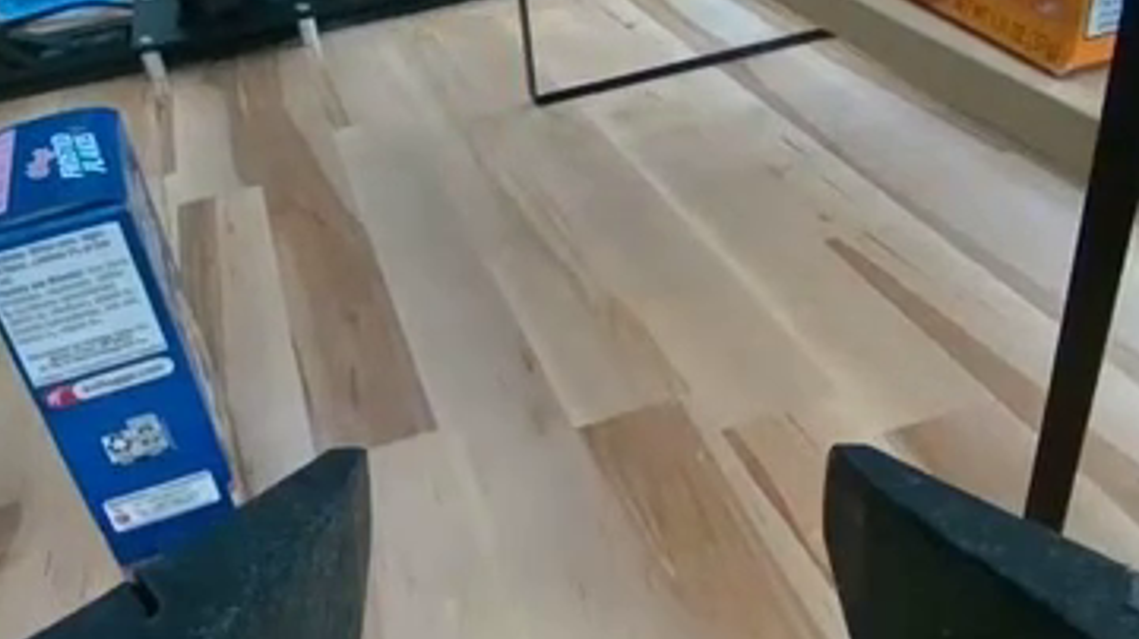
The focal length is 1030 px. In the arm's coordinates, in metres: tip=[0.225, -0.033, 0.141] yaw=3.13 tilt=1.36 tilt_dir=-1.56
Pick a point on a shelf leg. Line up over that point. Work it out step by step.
Shelf leg: pixel (1093, 283)
Spot straight below the gripper: below the picture
Error right in the picture ≈ 0.096 m
Error up in the picture ≈ 0.085 m
Picture right, in the arm's axes = (cos(yaw), sin(yaw)) = (cos(3.13), sin(3.13)) = (-1.000, 0.012)
Picture up, in the arm's axes = (-sin(yaw), cos(yaw)) = (-0.012, -1.000)
Move = error right × picture right + error up × picture up = 0.096 × (-1.000, 0.012) + 0.085 × (-0.012, -1.000) = (-0.097, -0.084) m
Goal = tip + move = (0.225, -0.033) + (-0.097, -0.084) = (0.128, -0.117) m
Length of the move = √((-0.097)² + (-0.084)²) = 0.128 m
Lined up before the move (within 0.02 m)? 0.128 ≥ 0.02, so no
